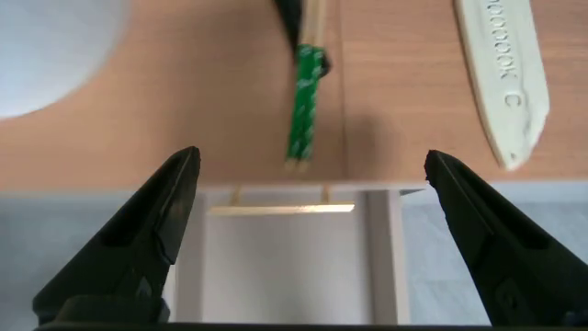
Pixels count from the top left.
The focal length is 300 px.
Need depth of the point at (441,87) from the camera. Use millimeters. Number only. 199
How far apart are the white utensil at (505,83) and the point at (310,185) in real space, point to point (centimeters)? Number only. 14.1
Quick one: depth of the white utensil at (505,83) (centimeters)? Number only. 19.1
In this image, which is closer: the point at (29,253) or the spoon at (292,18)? spoon at (292,18)
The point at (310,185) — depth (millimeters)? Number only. 184
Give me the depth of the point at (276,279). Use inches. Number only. 21.4
